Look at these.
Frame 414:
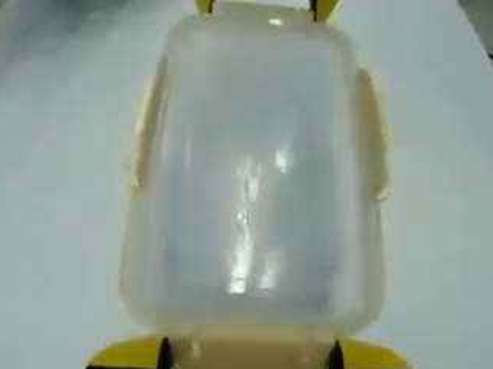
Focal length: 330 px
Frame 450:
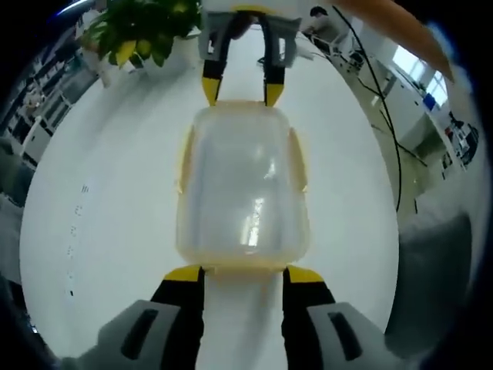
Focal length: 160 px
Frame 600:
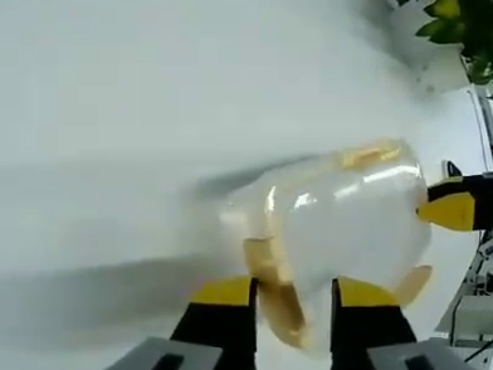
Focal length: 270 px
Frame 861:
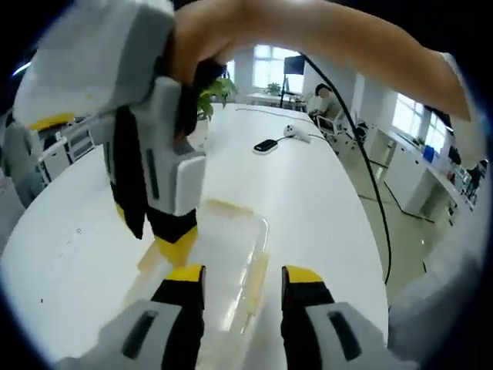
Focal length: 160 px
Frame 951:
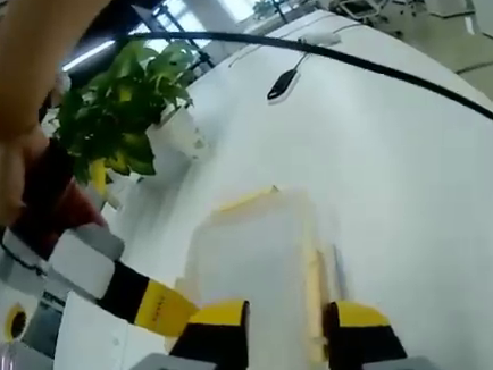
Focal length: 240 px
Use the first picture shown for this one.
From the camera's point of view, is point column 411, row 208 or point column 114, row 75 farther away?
Point column 114, row 75.
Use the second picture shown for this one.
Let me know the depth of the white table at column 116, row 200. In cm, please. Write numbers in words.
Twenty centimetres.
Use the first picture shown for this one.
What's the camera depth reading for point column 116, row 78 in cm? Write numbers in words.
Thirty-two centimetres.
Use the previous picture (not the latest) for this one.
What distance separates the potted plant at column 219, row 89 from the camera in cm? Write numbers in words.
Thirty-eight centimetres.
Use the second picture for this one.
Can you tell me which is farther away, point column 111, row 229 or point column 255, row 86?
Point column 255, row 86.
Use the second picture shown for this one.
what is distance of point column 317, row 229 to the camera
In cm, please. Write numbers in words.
Nineteen centimetres.
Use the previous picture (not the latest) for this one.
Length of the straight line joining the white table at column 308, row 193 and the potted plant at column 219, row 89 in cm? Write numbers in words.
Thirty-six centimetres.
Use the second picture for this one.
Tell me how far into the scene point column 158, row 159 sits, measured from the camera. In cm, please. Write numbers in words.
Twenty-three centimetres.
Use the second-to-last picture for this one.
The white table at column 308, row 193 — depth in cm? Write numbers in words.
Thirty-five centimetres.
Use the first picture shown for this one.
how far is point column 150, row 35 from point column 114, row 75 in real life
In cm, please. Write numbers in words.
Seven centimetres.
